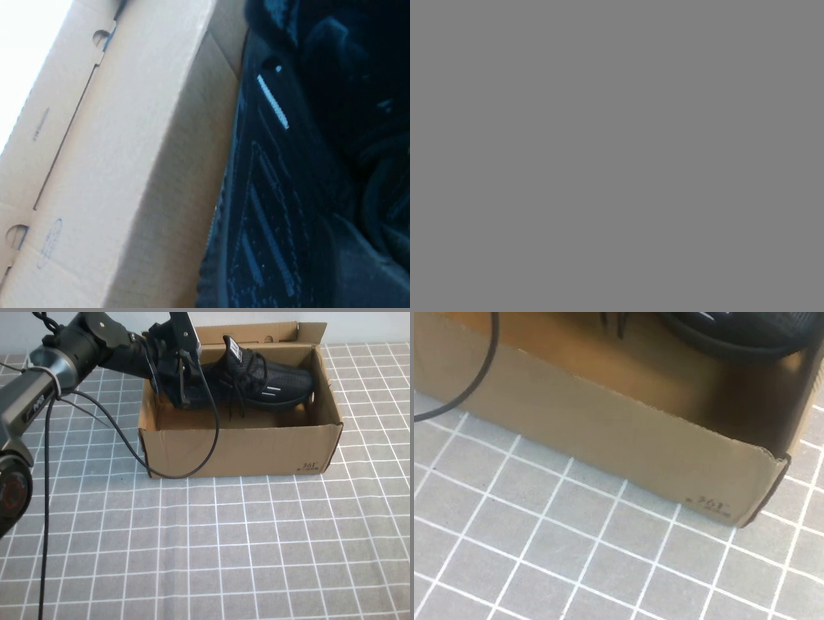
Along the camera's viewing axis, the shoe box seen at column 579, row 426 is 496 millimeters out.
The depth of pixel column 745, row 503 is 486 millimeters.
From pixel column 604, row 474 to the shoe box seen at column 579, row 426 it is 66 millimeters.
